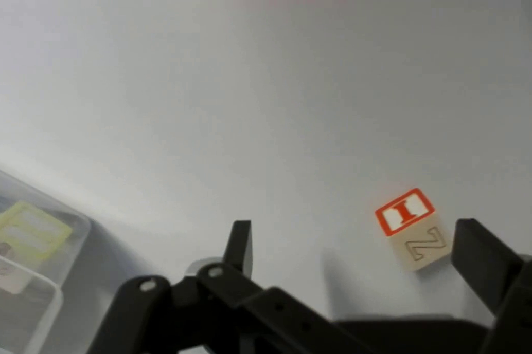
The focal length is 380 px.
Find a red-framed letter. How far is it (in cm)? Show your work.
Location: (418, 233)
Endpoints: (397, 197), (431, 263)
Apparent size = √((431 - 397)² + (263 - 197)²) = 74 px
Physical size ≈ 4.3 cm
Depth = focal length × physical size / apparent size = 380 × 4.3 / 74 = 22.1 cm
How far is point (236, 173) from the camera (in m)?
0.220
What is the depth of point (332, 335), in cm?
8.1
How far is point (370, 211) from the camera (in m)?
0.236
